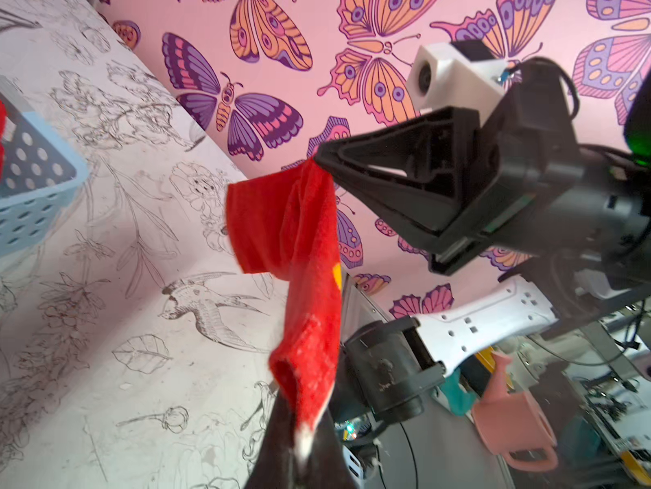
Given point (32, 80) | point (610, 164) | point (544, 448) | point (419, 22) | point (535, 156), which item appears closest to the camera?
point (535, 156)

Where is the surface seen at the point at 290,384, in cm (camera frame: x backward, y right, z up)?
(-7.8, -1.1, -3.7)

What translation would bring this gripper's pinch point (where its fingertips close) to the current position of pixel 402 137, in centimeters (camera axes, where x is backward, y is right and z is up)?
(-6.8, 5.3, 10.8)

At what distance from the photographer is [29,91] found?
0.942ft

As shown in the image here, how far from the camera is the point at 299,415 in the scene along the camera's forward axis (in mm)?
72

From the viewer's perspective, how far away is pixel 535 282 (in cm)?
38.5

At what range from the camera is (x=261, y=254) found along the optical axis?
0.197 m

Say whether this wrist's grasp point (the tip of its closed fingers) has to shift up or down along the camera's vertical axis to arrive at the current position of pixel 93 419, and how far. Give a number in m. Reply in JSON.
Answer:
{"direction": "down", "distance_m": 0.070}

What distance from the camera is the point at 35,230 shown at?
0.646 feet

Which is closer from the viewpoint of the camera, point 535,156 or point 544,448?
point 535,156

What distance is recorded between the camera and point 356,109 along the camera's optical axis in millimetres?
503

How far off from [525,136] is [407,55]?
42.7cm

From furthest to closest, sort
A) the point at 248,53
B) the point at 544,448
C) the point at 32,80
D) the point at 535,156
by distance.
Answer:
the point at 544,448 > the point at 248,53 > the point at 32,80 > the point at 535,156

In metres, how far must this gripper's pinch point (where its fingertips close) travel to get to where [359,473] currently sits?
0.325

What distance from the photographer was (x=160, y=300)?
27.2cm

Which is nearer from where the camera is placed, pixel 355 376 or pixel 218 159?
pixel 355 376

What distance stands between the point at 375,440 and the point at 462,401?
0.325m

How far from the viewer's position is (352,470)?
1.098 ft

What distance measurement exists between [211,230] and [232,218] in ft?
0.698

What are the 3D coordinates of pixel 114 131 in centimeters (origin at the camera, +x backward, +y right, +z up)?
(-35.1, -29.4, 14.7)

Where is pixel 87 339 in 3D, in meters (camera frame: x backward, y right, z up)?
(-0.208, -0.196, -0.073)

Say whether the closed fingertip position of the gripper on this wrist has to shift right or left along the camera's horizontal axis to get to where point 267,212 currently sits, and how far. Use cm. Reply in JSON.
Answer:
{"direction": "left", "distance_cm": 3.2}

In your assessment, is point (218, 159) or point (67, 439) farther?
point (218, 159)

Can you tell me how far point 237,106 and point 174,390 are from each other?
0.492 m

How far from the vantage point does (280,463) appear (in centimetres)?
6.1

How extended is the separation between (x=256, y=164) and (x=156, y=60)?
0.285 meters

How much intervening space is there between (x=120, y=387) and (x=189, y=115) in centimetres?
48.1
